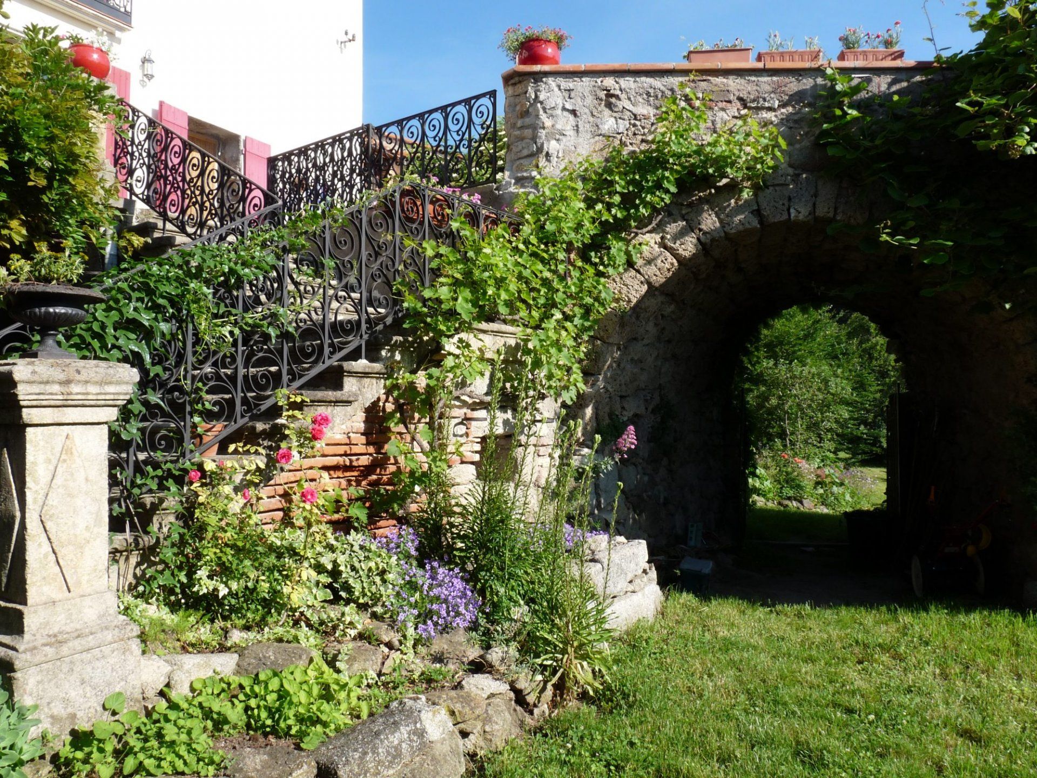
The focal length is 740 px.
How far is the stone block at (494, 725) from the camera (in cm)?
318.4
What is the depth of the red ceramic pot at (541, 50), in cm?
625.0
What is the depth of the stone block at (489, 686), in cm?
334.6
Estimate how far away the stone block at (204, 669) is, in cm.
277.6
